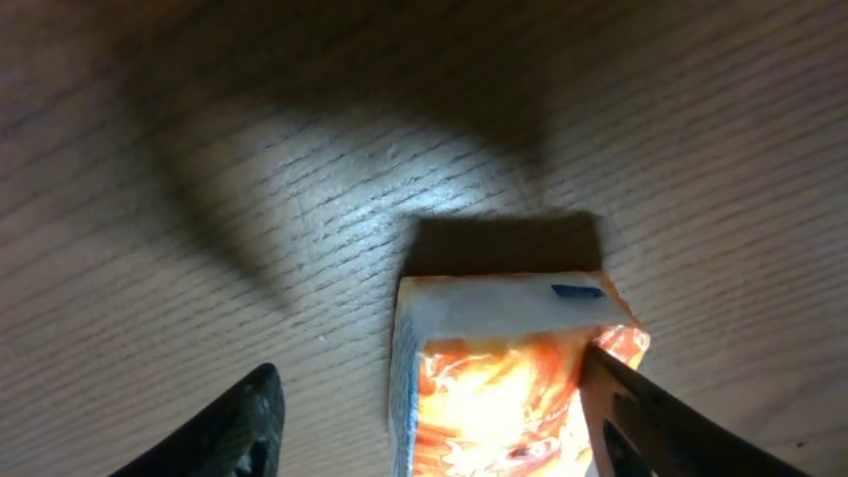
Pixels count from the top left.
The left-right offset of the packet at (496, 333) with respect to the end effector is 16 mm to the right.
